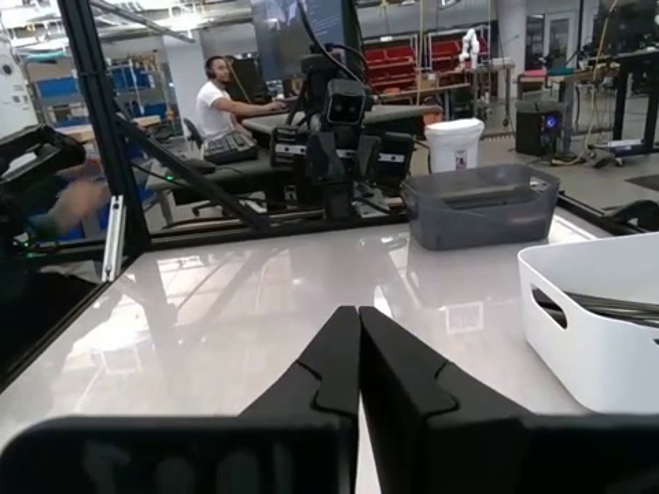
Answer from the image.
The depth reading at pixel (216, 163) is 1.132 metres.
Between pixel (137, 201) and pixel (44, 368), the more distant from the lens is pixel (137, 201).
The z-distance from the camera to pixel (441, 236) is 0.620 metres.
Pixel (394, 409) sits 0.075 metres from the camera.
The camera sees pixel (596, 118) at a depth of 4.304 metres.
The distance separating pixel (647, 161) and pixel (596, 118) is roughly 0.637 metres.
